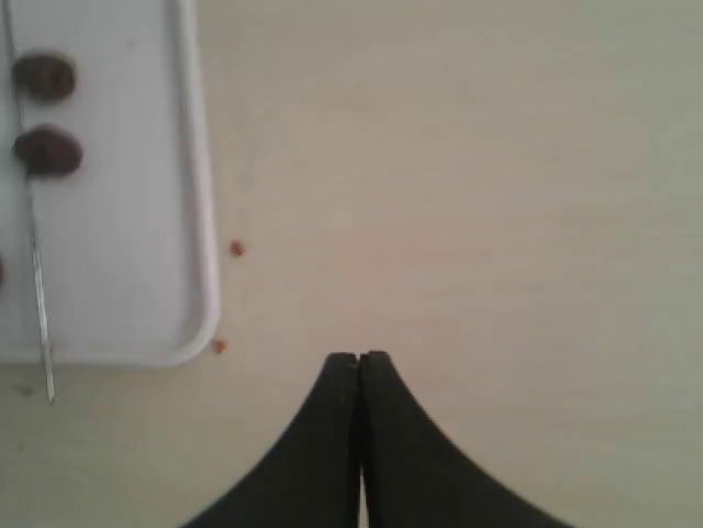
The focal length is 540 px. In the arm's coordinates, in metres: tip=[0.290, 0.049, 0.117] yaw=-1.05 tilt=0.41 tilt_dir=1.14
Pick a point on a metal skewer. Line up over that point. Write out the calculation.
Metal skewer: pixel (45, 327)
Where the gripper would land: (416, 309)
Gap right in the image ≈ -0.197 m
Gap up in the image ≈ -0.020 m
Image right, in the arm's axes = (cos(yaw), sin(yaw)) = (cos(-1.05), sin(-1.05)) = (0.498, -0.867)
Image up, in the arm's axes = (-sin(yaw), cos(yaw)) = (0.867, 0.498)
Move = gap right × image right + gap up × image up = -0.197 × (0.498, -0.867) + (-0.020) × (0.867, 0.498) = (-0.115, 0.161) m
Goal = tip + move = (0.290, 0.049) + (-0.115, 0.161) = (0.175, 0.210) m
Distance to move = √((-0.115)² + 0.161²) = 0.198 m
Already lined up (within 0.02 m)? 0.198 ≥ 0.02, so no
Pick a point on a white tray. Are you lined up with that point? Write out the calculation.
White tray: pixel (127, 230)
Where the gripper would land: (416, 309)
Gap right in the image ≈ -0.150 m
Gap up in the image ≈ 0.033 m
Image right, in the arm's axes = (cos(yaw), sin(yaw)) = (cos(-1.05), sin(-1.05)) = (0.498, -0.867)
Image up, in the arm's axes = (-sin(yaw), cos(yaw)) = (0.867, 0.498)
Move = gap right × image right + gap up × image up = -0.150 × (0.498, -0.867) + 0.033 × (0.867, 0.498) = (-0.046, 0.146) m
Goal = tip + move = (0.290, 0.049) + (-0.046, 0.146) = (0.244, 0.195) m
Distance to move = √((-0.046)² + 0.146²) = 0.153 m
Lined up (within 0.02 m)? 0.153 ≥ 0.02, so no
